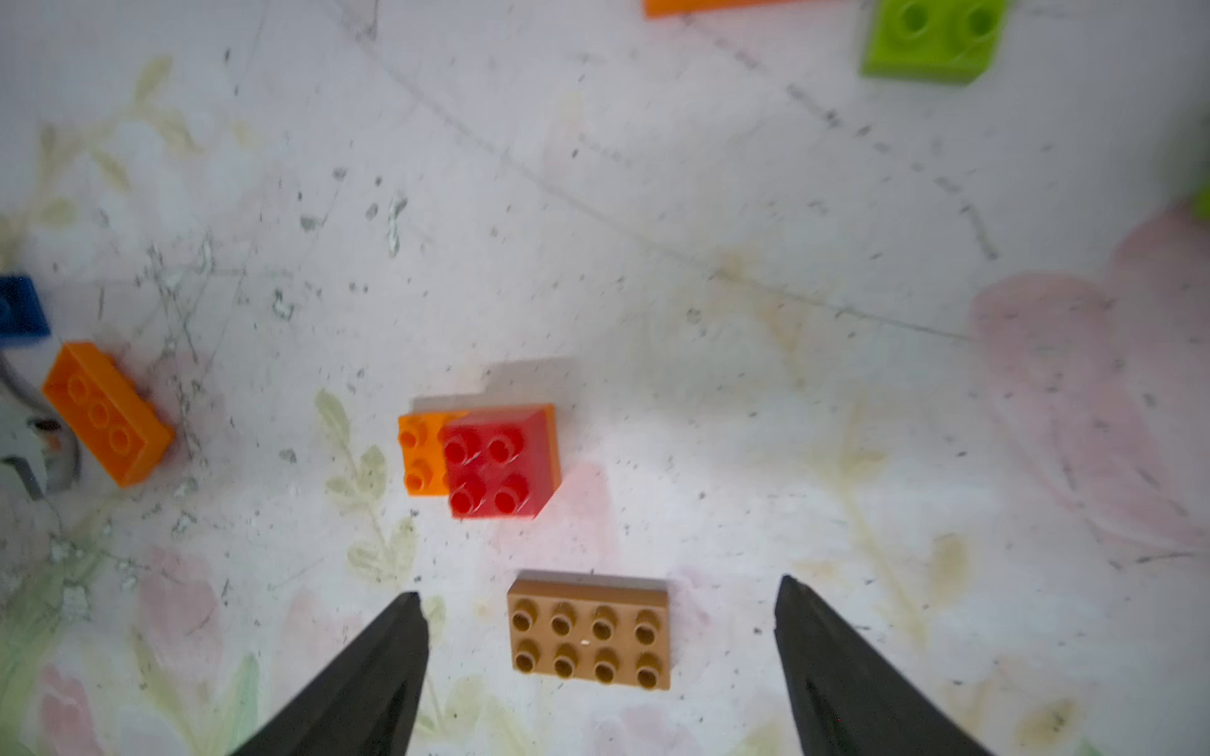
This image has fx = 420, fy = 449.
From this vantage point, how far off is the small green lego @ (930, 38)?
11.9 centimeters or so.

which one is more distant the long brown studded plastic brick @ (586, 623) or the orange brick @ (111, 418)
I'd go with the orange brick.

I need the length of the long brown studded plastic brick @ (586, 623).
It measures roughly 6.2 centimeters.

